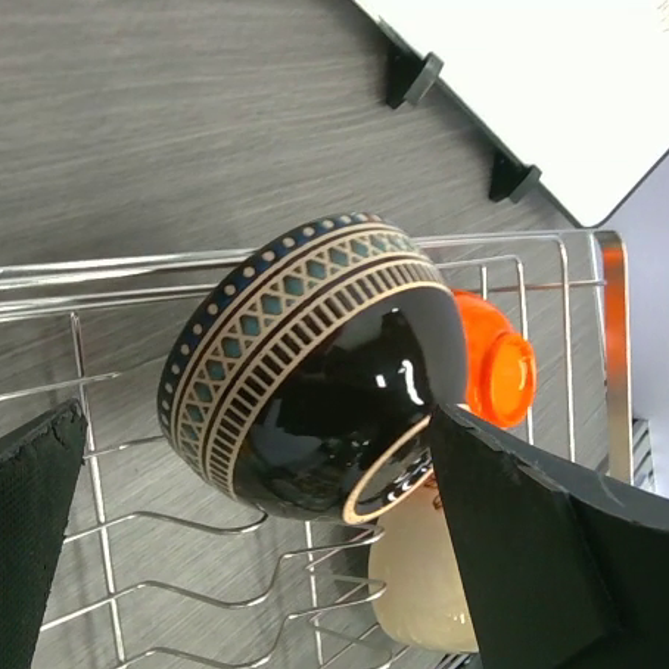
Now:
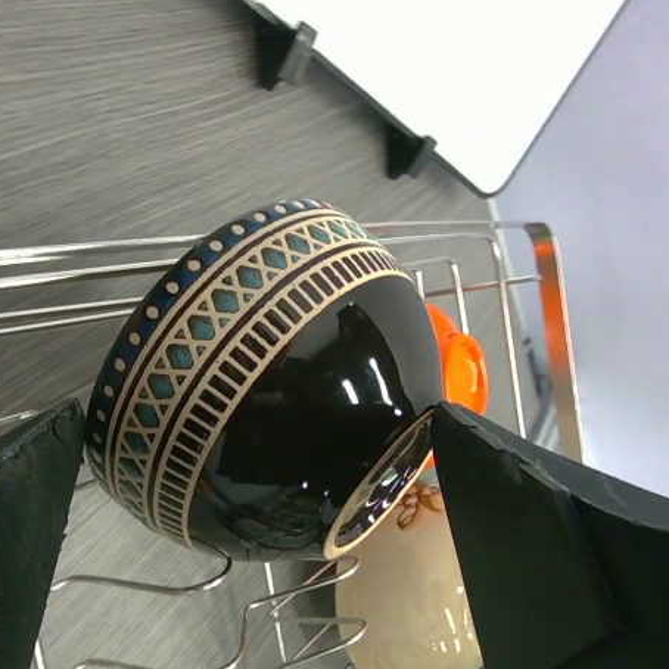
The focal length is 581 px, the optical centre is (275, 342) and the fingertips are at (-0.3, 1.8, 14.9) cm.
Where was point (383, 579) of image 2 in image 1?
[414, 552]
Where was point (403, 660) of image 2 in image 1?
[426, 627]
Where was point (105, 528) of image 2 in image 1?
[171, 474]
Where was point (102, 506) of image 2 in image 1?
[172, 454]
